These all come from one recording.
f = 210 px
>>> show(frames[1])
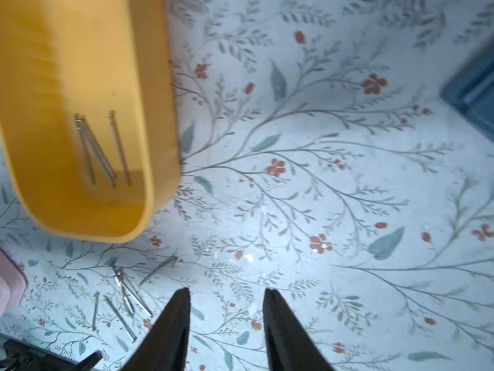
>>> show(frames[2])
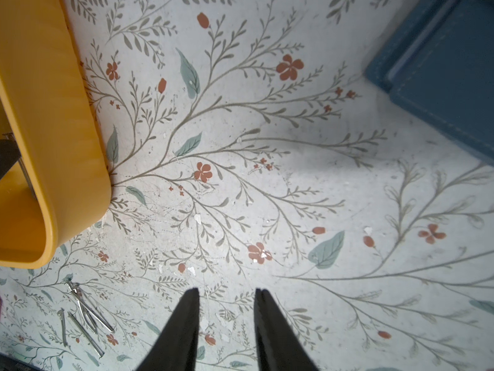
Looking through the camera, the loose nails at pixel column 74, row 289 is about 10in away.
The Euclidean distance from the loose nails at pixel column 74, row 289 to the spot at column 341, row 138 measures 13in.
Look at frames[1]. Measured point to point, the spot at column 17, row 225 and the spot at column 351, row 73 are 19in apart.
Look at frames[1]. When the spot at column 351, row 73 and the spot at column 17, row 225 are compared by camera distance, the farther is the spot at column 17, row 225.
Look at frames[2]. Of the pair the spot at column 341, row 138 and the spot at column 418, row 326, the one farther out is the spot at column 418, row 326.
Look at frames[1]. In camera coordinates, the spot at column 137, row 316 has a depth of 11in.
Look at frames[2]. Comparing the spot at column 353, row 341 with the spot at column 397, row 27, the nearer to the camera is the spot at column 397, row 27.
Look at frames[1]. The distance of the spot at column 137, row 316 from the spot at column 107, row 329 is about 3in.
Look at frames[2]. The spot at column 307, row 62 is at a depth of 5in.
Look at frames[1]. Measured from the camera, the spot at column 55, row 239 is 11in away.
